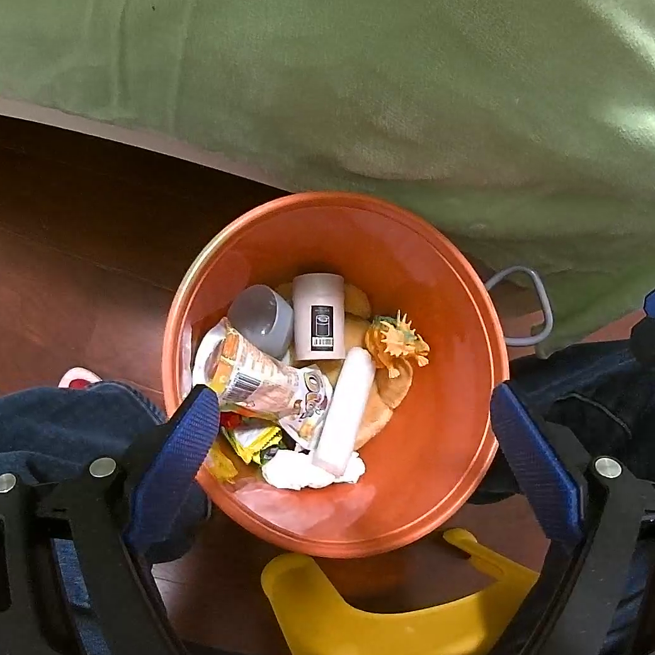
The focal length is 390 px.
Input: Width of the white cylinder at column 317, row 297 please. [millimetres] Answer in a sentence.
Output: In reality, the white cylinder at column 317, row 297 is 44 millimetres wide.
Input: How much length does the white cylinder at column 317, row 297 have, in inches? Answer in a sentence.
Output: The actual length of the white cylinder at column 317, row 297 is close to 3.0 inches.
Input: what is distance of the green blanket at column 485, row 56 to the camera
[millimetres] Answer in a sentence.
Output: In this image, the depth of the green blanket at column 485, row 56 is roughly 158 millimetres.
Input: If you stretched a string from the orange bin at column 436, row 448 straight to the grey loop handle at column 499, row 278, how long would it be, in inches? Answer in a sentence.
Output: The 3D distance between the orange bin at column 436, row 448 and the grey loop handle at column 499, row 278 comes to 6.0 inches.
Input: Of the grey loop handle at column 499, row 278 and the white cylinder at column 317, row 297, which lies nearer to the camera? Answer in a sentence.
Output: Checking the grey loop handle at column 499, row 278 against the white cylinder at column 317, row 297, the one with less depth is the grey loop handle.
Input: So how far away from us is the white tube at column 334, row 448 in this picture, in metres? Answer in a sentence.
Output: From where the picture was taken, the white tube at column 334, row 448 is about 0.313 metres away.
